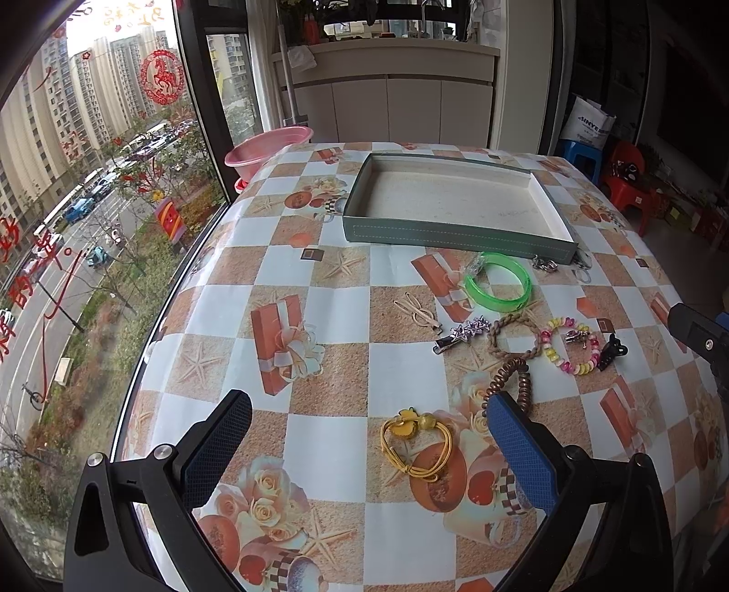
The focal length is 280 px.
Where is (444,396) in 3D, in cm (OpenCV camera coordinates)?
(6.1, 6.7, 21.0)

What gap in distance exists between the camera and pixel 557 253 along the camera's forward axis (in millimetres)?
282

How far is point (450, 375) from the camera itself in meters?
0.220

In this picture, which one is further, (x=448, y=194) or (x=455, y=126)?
(x=455, y=126)

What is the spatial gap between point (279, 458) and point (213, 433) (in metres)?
0.130

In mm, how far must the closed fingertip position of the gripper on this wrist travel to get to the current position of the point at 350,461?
92

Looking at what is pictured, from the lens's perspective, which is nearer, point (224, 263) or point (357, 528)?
point (357, 528)

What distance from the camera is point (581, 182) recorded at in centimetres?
44.1

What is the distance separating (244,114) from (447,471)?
5.722 feet

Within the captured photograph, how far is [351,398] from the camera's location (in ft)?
0.702

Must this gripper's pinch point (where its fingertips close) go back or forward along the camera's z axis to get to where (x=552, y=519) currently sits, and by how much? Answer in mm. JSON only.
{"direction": "back", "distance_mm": 90}

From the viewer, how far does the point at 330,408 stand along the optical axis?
21.0 cm

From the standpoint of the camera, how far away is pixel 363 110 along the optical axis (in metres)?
1.249

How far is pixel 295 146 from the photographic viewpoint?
55.7cm

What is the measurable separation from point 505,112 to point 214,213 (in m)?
1.529

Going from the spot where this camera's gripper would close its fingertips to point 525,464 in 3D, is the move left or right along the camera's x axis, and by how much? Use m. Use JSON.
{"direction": "right", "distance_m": 0.051}

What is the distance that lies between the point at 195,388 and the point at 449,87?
1.637 meters

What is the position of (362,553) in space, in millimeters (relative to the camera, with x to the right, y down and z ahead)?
(-3, 165, 139)

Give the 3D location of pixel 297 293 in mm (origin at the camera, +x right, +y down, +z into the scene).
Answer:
(-72, -18, 280)

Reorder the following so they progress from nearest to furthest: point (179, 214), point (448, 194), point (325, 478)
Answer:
point (325, 478) < point (448, 194) < point (179, 214)

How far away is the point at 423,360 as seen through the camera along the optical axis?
23.1cm

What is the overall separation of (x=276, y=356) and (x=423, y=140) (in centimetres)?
158.4

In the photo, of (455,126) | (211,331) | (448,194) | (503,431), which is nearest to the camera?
(503,431)

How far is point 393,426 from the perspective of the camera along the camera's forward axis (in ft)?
0.638

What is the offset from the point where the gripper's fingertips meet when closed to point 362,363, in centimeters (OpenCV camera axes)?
(-0.4, 0.9, 10.2)

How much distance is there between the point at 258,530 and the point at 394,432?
129 millimetres

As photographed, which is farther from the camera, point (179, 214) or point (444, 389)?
point (179, 214)
